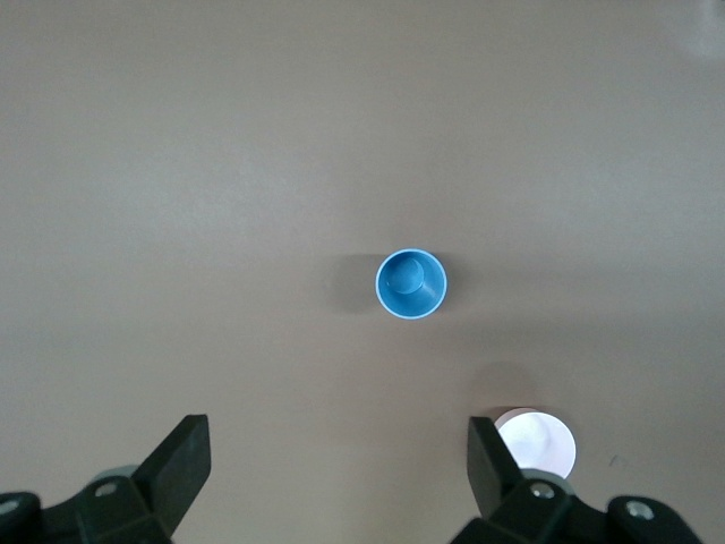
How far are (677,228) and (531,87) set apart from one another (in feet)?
0.94

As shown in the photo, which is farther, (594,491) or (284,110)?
(594,491)

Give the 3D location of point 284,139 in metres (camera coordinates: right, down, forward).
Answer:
(-0.112, -0.188, 0.603)

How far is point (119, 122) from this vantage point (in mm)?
602

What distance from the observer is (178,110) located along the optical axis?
0.60 m

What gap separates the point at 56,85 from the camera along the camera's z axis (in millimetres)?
598

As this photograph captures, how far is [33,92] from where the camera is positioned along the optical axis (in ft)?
1.96

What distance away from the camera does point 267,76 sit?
595mm

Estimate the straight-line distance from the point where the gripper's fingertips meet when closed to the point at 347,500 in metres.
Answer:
0.56

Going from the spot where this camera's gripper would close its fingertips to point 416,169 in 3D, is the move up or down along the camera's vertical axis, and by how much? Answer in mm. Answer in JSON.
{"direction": "up", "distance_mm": 210}

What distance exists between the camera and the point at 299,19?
1.928ft

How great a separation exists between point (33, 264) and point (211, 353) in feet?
0.93

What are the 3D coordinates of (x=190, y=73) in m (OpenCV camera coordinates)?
(-0.239, -0.278, 0.595)

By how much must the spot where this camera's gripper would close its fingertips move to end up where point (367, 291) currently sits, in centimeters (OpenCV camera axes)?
(1.3, -4.1, 45.9)

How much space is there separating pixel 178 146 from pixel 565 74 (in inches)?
21.26

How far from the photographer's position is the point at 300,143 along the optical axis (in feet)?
1.98

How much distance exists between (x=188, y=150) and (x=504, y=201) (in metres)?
0.44

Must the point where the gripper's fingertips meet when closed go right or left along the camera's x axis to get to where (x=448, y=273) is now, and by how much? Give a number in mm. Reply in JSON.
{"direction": "right", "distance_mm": 126}

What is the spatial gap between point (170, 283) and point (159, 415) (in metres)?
0.20

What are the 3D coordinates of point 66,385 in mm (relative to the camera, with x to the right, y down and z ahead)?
(-440, 160, 638)

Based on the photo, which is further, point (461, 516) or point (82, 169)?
point (461, 516)

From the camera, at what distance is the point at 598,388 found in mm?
633

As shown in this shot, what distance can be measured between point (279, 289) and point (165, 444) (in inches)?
19.65

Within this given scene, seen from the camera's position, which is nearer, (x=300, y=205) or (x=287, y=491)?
(x=300, y=205)

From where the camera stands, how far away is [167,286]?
62.3cm
